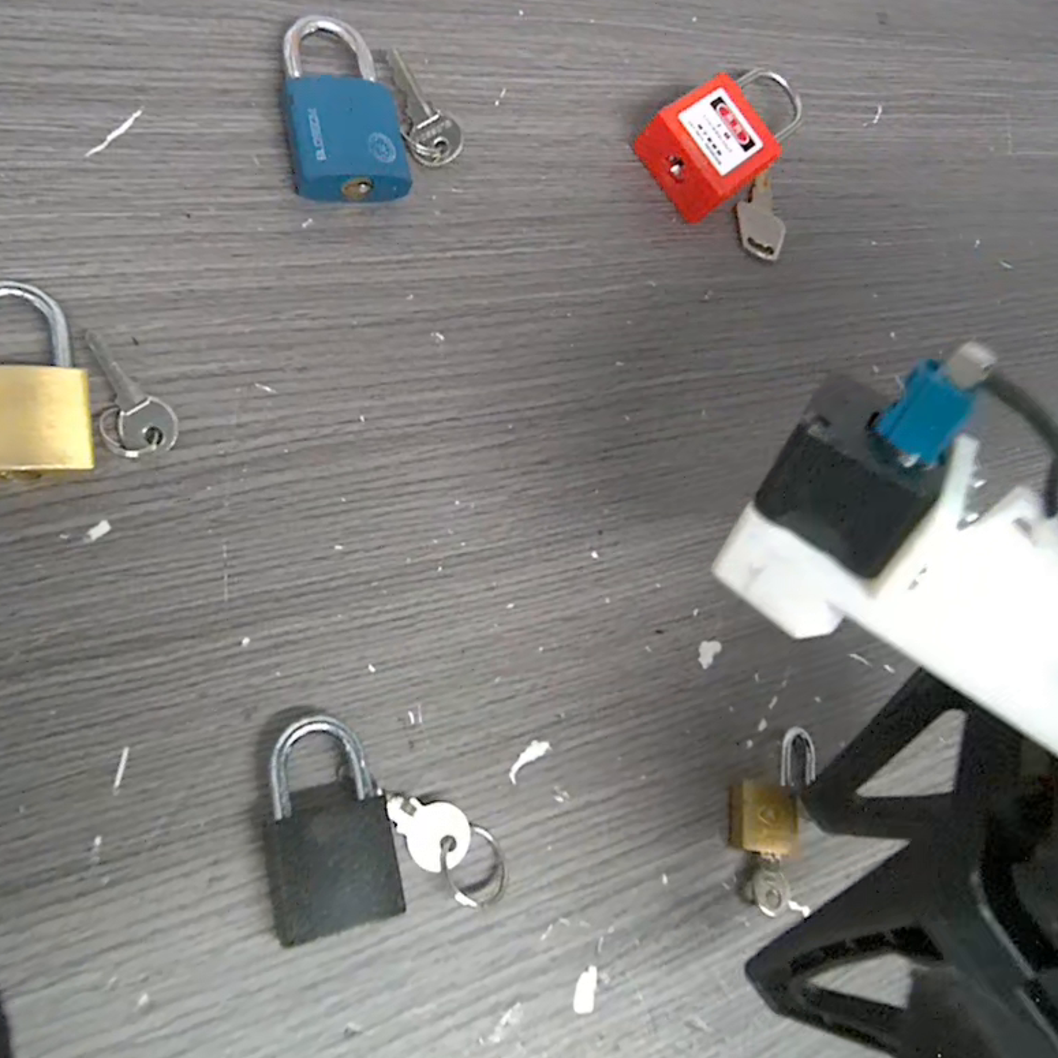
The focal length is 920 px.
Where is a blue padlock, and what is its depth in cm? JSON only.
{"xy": [348, 154], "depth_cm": 29.1}
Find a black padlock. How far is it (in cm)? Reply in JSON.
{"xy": [331, 848], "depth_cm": 23.0}
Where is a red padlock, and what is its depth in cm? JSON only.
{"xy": [703, 144], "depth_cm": 34.7}
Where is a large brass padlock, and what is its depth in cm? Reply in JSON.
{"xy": [12, 411], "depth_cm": 23.4}
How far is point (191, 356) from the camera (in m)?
0.27
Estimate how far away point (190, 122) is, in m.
0.29
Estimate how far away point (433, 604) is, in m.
0.27
